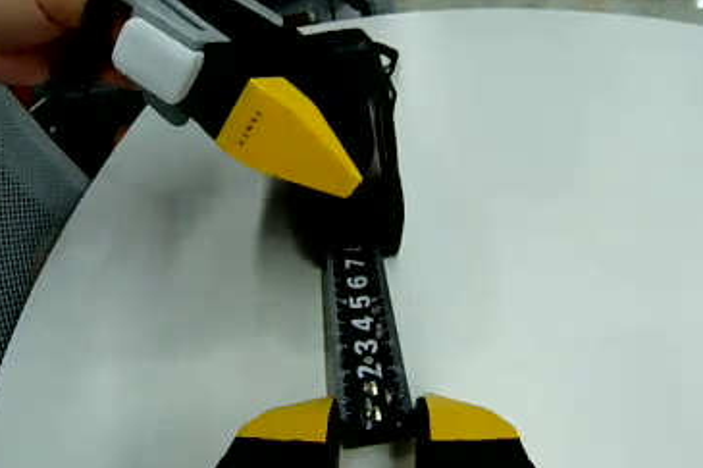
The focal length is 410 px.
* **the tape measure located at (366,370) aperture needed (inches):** 0.9
